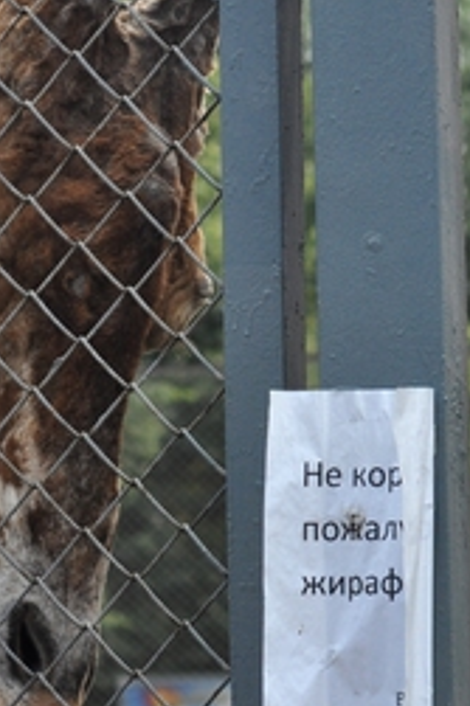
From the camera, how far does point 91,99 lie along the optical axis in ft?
23.6

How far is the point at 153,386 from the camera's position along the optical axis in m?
27.8

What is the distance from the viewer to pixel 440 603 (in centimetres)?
443

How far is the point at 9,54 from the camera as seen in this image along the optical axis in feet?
23.7

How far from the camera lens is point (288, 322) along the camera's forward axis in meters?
4.76

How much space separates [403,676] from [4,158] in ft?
9.61

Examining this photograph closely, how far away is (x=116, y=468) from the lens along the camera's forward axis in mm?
6705

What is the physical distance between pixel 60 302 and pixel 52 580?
541mm

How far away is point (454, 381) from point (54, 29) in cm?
247

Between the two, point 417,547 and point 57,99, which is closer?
point 417,547

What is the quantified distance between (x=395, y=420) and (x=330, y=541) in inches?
6.2

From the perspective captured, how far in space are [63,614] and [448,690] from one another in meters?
2.37

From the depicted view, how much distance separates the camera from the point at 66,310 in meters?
7.13

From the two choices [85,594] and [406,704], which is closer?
[406,704]

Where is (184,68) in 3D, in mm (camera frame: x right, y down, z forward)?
(-91, -506, 7088)

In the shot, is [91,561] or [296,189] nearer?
[296,189]

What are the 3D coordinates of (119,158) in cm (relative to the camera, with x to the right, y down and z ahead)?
(-20, -34, 698)

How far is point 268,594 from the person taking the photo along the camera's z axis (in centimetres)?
451

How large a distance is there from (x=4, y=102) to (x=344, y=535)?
2922mm

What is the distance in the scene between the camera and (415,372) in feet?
14.8

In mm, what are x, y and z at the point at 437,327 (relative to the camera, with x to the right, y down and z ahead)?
(229, -28, 4485)
